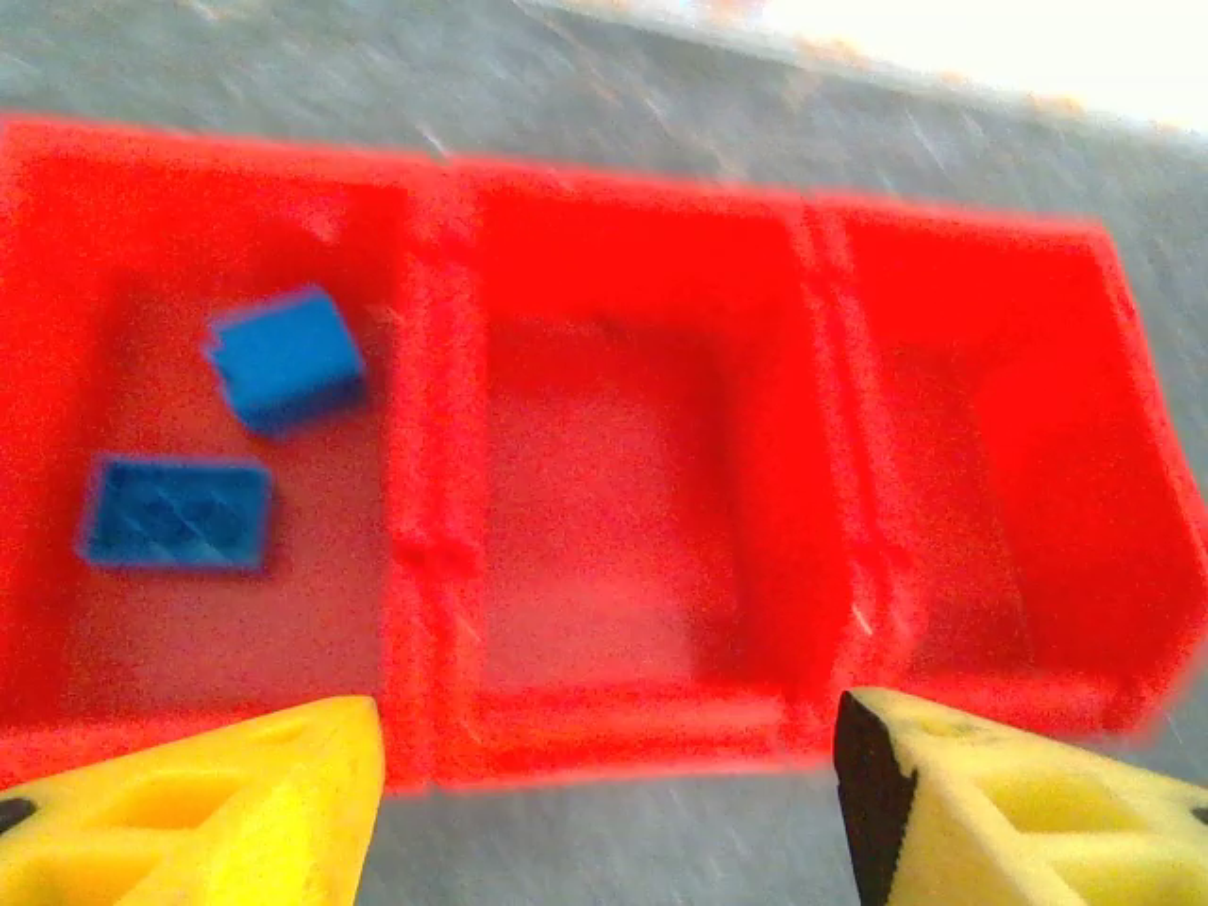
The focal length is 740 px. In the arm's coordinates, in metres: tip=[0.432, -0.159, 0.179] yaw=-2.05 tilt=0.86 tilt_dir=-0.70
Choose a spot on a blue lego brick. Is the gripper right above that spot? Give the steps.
Blue lego brick: at (165, 514)
Where the gripper would land: (500, 743)
Offset right in the picture ≈ -0.104 m
Offset up in the picture ≈ 0.066 m
Picture right, in the arm's axes = (cos(yaw), sin(yaw)) = (cos(-2.05), sin(-2.05)) = (-0.461, -0.887)
Picture up, in the arm's axes = (-sin(yaw), cos(yaw)) = (0.887, -0.461)
Move = offset right × picture right + offset up × picture up = -0.104 × (-0.461, -0.887) + 0.066 × (0.887, -0.461) = (0.106, 0.062) m
Goal = tip + move = (0.432, -0.159) + (0.106, 0.062) = (0.538, -0.097) m
Distance to move = √(0.106² + 0.062²) = 0.123 m
Lined up (within 0.02 m)? 0.123 ≥ 0.02, so no
